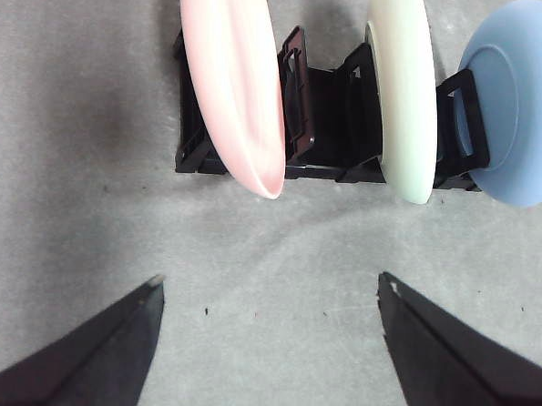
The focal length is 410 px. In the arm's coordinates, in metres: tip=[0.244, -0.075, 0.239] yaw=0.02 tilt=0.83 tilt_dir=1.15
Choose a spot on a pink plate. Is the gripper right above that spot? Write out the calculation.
Pink plate: at (238, 5)
Going straight down, the gripper lands at: (148, 326)
Offset right in the image ≈ 0.032 m
Offset up in the image ≈ 0.242 m
Image right, in the arm's axes = (cos(yaw), sin(yaw)) = (cos(0.02), sin(0.02)) = (1.000, 0.020)
Image up, in the arm's axes = (-sin(yaw), cos(yaw)) = (-0.020, 1.000)
Move = offset right × image right + offset up × image up = 0.032 × (1.000, 0.020) + 0.242 × (-0.020, 1.000) = (0.027, 0.243) m
Target = tip + move = (0.244, -0.075) + (0.027, 0.243) = (0.271, 0.168) m
Distance to move = √(0.027² + 0.243²) = 0.244 m
Lined up (within 0.02 m)? 0.244 ≥ 0.02, so no
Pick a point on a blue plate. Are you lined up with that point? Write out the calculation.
Blue plate: at (511, 53)
Going straight down, the gripper lands at: (148, 326)
Offset right in the image ≈ 0.268 m
Offset up in the image ≈ 0.230 m
Image right, in the arm's axes = (cos(yaw), sin(yaw)) = (cos(0.02), sin(0.02)) = (1.000, 0.020)
Image up, in the arm's axes = (-sin(yaw), cos(yaw)) = (-0.020, 1.000)
Move = offset right × image right + offset up × image up = 0.268 × (1.000, 0.020) + 0.230 × (-0.020, 1.000) = (0.263, 0.235) m
Target = tip + move = (0.244, -0.075) + (0.263, 0.235) = (0.507, 0.160) m
Distance to move = √(0.263² + 0.235²) = 0.353 m
Lined up (within 0.02 m)? 0.353 ≥ 0.02, so no
